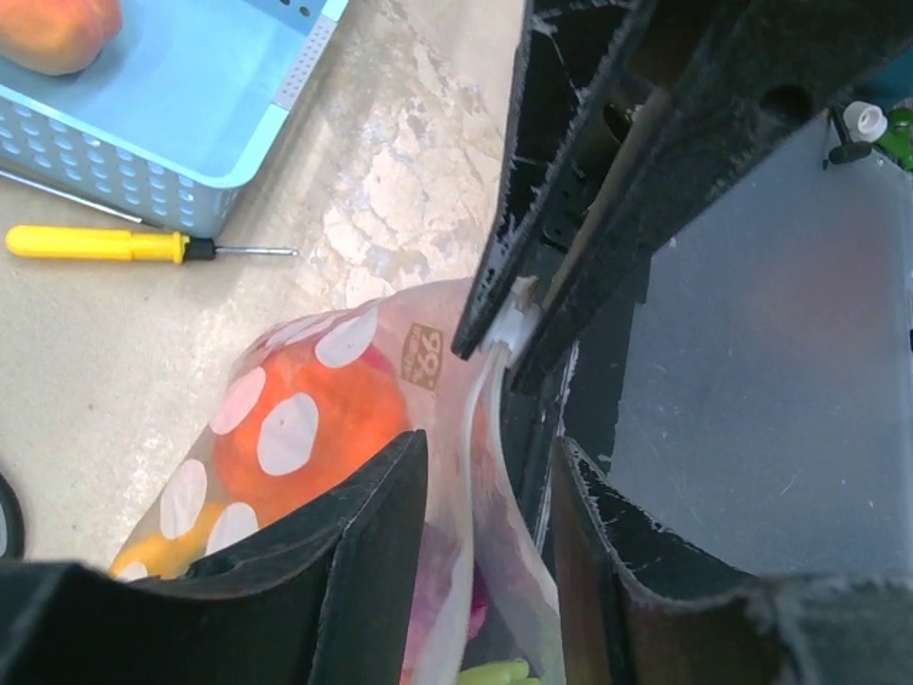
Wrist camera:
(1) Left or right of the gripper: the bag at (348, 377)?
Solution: Left
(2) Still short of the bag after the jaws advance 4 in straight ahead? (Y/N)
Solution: N
